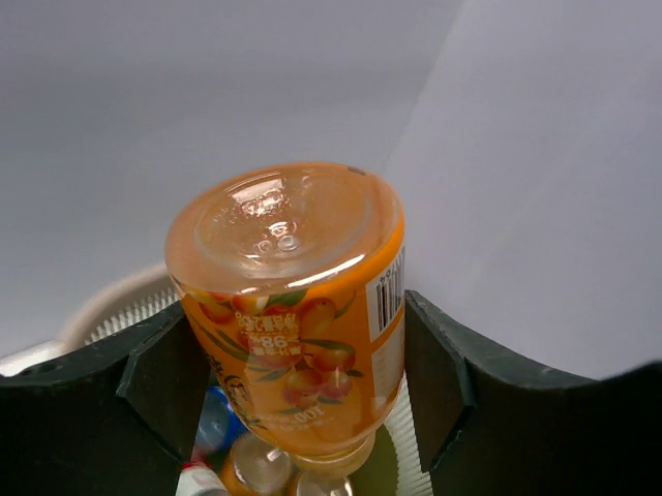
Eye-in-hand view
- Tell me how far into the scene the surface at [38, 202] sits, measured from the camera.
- 39.7 centimetres
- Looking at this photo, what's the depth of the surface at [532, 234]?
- 59.2 centimetres
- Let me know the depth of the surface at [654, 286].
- 49.7 centimetres
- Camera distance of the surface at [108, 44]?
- 34.3 centimetres
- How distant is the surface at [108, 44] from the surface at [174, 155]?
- 13.5 centimetres
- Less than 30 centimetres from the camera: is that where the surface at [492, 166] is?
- no
